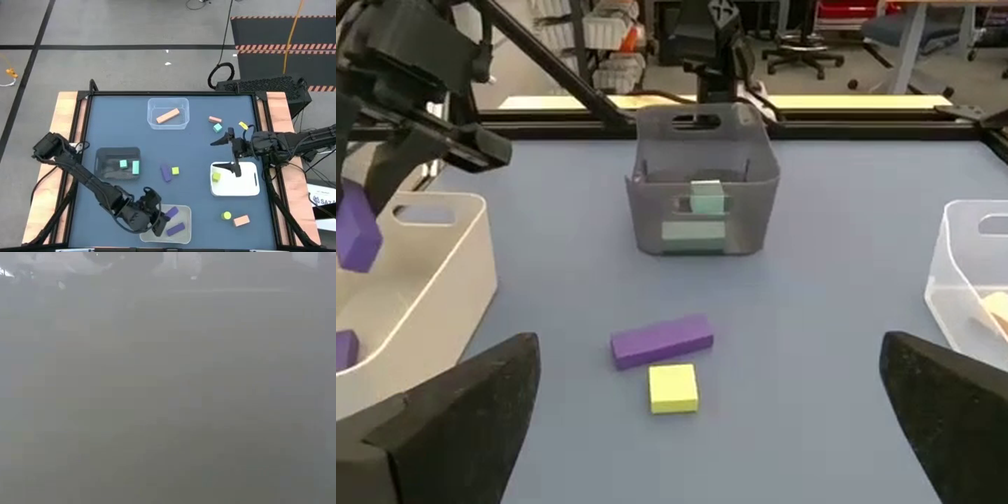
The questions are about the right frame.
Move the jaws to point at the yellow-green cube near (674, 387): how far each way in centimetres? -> left by 0.4 cm and down by 13.1 cm
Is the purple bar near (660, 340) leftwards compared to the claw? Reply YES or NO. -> YES
